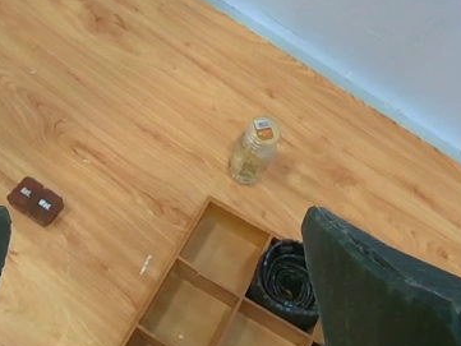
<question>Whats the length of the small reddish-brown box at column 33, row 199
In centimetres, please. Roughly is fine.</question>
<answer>Approximately 6 cm.</answer>
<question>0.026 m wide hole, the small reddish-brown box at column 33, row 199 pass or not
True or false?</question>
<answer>False.</answer>
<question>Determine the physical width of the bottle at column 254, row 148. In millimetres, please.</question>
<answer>The bottle at column 254, row 148: about 45 mm.</answer>
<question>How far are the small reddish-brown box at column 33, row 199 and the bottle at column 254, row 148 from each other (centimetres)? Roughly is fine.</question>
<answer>27 cm</answer>
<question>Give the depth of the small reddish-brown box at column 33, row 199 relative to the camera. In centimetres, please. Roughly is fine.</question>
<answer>Around 59 cm.</answer>
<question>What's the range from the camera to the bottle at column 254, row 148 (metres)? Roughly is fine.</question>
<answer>0.59 m, roughly.</answer>
